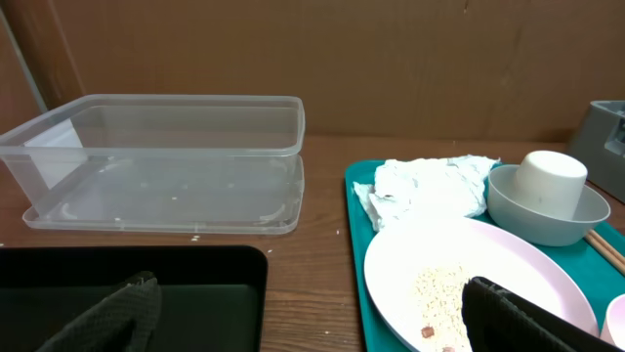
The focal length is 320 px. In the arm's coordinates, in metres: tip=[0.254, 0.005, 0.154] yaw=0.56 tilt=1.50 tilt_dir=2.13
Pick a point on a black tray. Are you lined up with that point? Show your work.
Black tray: at (57, 280)
Where the gripper would land if it went straight down: below the picture
Offset right in the picture ≈ -0.227 m
Offset up in the picture ≈ 0.134 m
Picture right, in the arm's axes = (cos(yaw), sin(yaw)) = (cos(0.56), sin(0.56)) = (0.847, 0.531)
Picture up, in the arm's axes = (-sin(yaw), cos(yaw)) = (-0.531, 0.847)
Move = offset right × picture right + offset up × picture up = -0.227 × (0.847, 0.531) + 0.134 × (-0.531, 0.847) = (-0.263, -0.007) m
Goal = tip + move = (0.254, 0.005) + (-0.263, -0.007) = (-0.009, -0.002) m
Distance to move = √((-0.263)² + (-0.007)²) = 0.263 m
Lined up (within 0.02 m)? 0.263 ≥ 0.02, so no
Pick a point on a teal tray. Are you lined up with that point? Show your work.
Teal tray: at (596, 275)
Where the gripper would land if it went straight down: below the picture
Offset right in the picture ≈ 0.292 m
Offset up in the picture ≈ 0.160 m
Picture right, in the arm's axes = (cos(yaw), sin(yaw)) = (cos(0.56), sin(0.56)) = (0.847, 0.531)
Picture up, in the arm's axes = (-sin(yaw), cos(yaw)) = (-0.531, 0.847)
Move = offset right × picture right + offset up × picture up = 0.292 × (0.847, 0.531) + 0.160 × (-0.531, 0.847) = (0.162, 0.291) m
Goal = tip + move = (0.254, 0.005) + (0.162, 0.291) = (0.416, 0.296) m
Distance to move = √(0.162² + 0.291²) = 0.333 m
Lined up (within 0.02 m)? 0.333 ≥ 0.02, so no
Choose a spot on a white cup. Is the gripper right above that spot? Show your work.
White cup: at (550, 176)
Where the gripper would land if it went straight down: below the picture
Offset right in the picture ≈ 0.249 m
Offset up in the picture ≈ 0.219 m
Picture right, in the arm's axes = (cos(yaw), sin(yaw)) = (cos(0.56), sin(0.56)) = (0.847, 0.531)
Picture up, in the arm's axes = (-sin(yaw), cos(yaw)) = (-0.531, 0.847)
Move = offset right × picture right + offset up × picture up = 0.249 × (0.847, 0.531) + 0.219 × (-0.531, 0.847) = (0.095, 0.318) m
Goal = tip + move = (0.254, 0.005) + (0.095, 0.318) = (0.349, 0.323) m
Distance to move = √(0.095² + 0.318²) = 0.332 m
Lined up (within 0.02 m)? 0.332 ≥ 0.02, so no
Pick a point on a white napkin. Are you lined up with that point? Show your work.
White napkin: at (431, 189)
Where the gripper would land if it went straight down: below the picture
Offset right in the picture ≈ 0.148 m
Offset up in the picture ≈ 0.262 m
Picture right, in the arm's axes = (cos(yaw), sin(yaw)) = (cos(0.56), sin(0.56)) = (0.847, 0.531)
Picture up, in the arm's axes = (-sin(yaw), cos(yaw)) = (-0.531, 0.847)
Move = offset right × picture right + offset up × picture up = 0.148 × (0.847, 0.531) + 0.262 × (-0.531, 0.847) = (-0.014, 0.301) m
Goal = tip + move = (0.254, 0.005) + (-0.014, 0.301) = (0.240, 0.306) m
Distance to move = √((-0.014)² + 0.301²) = 0.301 m
Lined up (within 0.02 m)? 0.301 ≥ 0.02, so no
